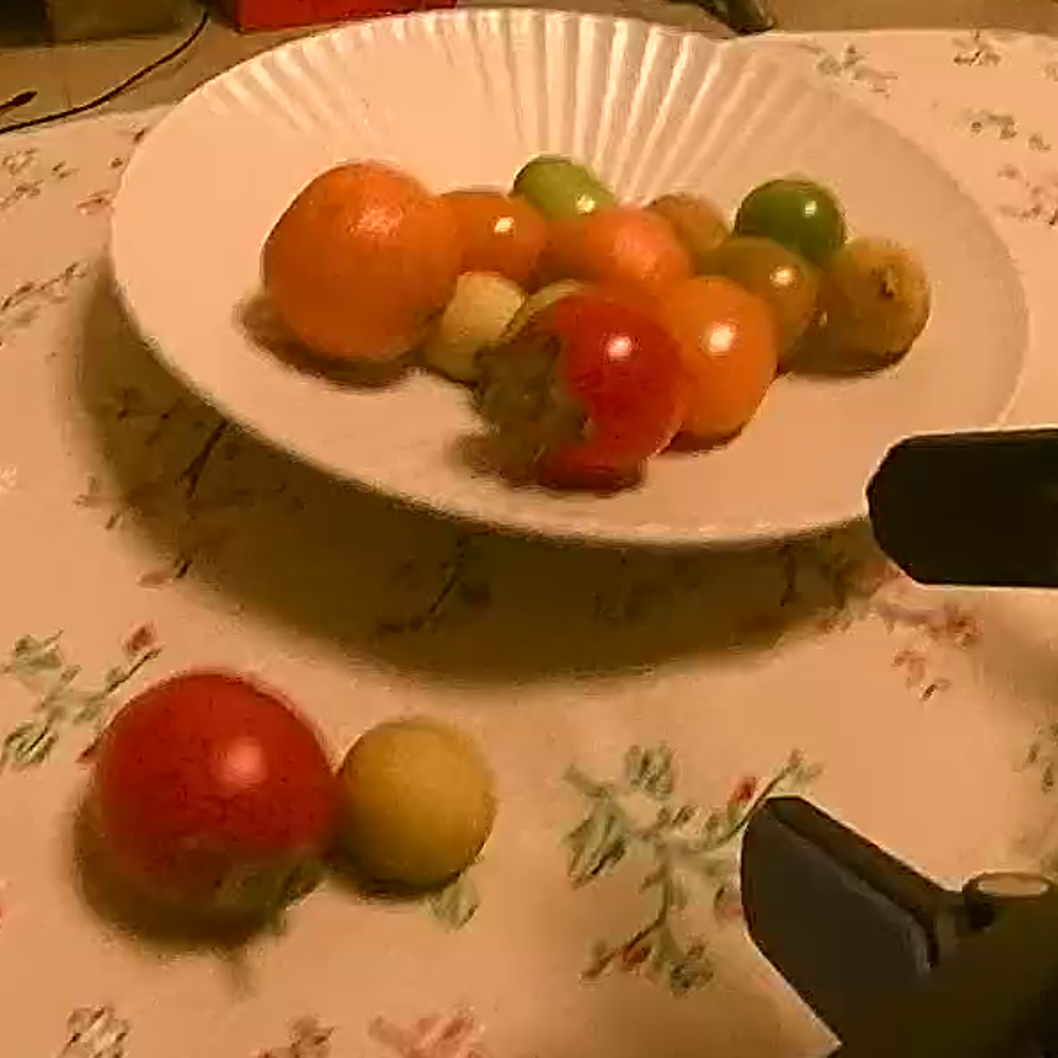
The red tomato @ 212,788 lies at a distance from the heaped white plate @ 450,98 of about twenty-three centimetres.
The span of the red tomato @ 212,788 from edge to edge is four centimetres.
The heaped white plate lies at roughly thirty-five centimetres from the camera.
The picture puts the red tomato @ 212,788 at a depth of twenty centimetres.
